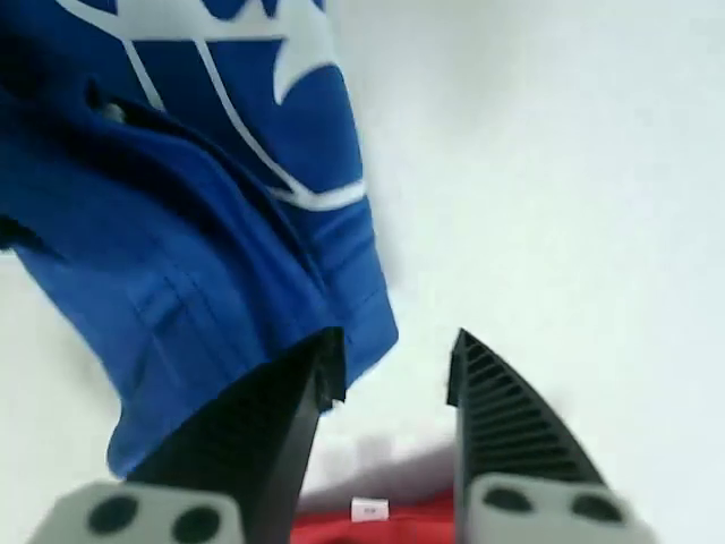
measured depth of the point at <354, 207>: 16 cm.
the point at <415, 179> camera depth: 17 cm.
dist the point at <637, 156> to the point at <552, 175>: 3 cm.
